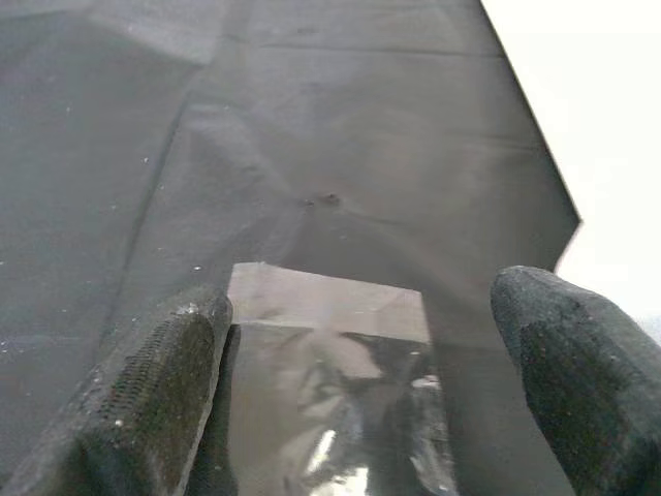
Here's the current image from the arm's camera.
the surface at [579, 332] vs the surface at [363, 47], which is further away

The surface at [363, 47]

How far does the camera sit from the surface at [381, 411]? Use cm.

9.7 centimetres

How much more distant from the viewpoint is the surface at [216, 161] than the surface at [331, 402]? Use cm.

6.6 centimetres

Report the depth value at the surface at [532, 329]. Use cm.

8.0 centimetres

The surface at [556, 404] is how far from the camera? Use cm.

7.4 centimetres

